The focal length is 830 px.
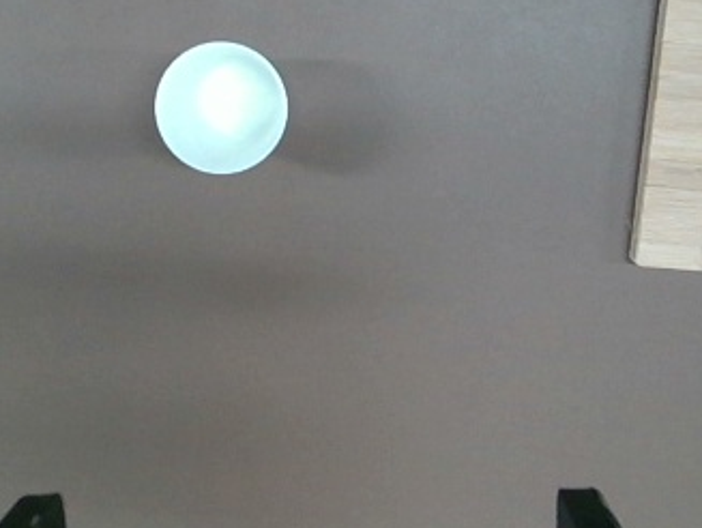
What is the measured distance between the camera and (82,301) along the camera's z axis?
591 mm

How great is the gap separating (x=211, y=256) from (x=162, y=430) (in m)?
0.135

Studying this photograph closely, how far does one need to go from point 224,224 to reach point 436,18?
199mm

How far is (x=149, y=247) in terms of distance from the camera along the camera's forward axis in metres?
0.579

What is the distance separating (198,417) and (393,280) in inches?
6.81

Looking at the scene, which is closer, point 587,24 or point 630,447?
point 587,24

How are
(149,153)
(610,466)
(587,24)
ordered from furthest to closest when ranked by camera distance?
1. (610,466)
2. (149,153)
3. (587,24)

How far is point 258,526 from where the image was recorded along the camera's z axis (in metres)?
0.625

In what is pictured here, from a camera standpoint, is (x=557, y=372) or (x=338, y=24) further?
(x=557, y=372)

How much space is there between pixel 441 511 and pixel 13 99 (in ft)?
1.369

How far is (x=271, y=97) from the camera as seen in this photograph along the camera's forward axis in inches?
19.09

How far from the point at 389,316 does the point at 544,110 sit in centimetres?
17.5

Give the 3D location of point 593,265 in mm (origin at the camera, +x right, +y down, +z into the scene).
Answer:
(165, 0, 565)

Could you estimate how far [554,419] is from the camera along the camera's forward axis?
1.945ft

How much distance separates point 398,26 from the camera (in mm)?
535

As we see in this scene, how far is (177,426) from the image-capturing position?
1.999ft

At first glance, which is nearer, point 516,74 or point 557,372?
point 516,74

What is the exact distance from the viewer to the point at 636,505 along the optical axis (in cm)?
60.5

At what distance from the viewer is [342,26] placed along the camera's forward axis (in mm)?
537

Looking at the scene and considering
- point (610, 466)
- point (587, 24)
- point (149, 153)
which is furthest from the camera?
point (610, 466)

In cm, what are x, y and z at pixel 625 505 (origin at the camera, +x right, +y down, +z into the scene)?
(19.8, 17.3, 60.6)

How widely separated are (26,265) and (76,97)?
0.407 ft

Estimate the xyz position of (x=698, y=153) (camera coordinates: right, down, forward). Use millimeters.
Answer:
(227, -72, 532)
